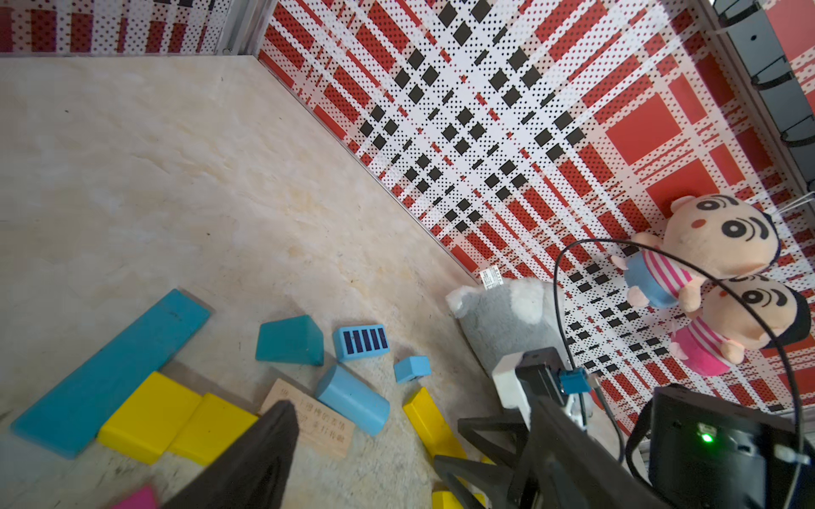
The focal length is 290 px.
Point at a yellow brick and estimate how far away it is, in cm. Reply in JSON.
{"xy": [439, 440], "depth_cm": 28.9}
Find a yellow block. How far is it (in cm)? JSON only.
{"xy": [140, 430], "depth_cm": 14.6}
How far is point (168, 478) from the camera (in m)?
0.16
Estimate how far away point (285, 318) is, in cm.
26.1
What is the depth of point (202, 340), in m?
0.21
